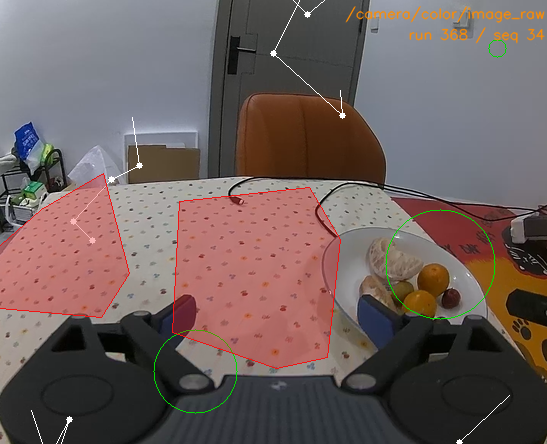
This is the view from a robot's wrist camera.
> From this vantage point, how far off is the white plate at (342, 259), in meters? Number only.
0.326
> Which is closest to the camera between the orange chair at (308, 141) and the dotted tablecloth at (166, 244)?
dotted tablecloth
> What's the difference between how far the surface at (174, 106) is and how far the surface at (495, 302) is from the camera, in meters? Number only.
1.171
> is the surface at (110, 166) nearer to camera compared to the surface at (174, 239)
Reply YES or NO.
NO.
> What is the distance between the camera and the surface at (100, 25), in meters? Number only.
1.105
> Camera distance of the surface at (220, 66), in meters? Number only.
1.412
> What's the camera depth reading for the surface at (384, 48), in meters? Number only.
1.261
